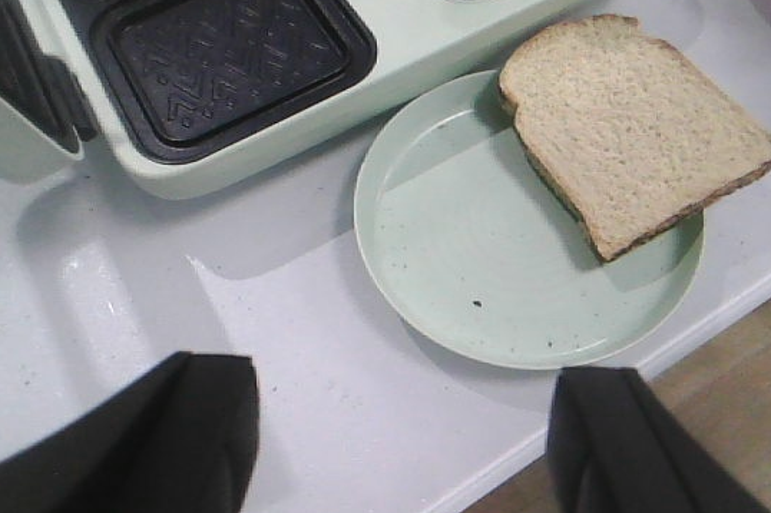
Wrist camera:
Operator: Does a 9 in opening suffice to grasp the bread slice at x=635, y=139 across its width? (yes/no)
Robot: yes
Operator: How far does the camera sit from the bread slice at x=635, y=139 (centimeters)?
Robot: approximately 38.5 cm
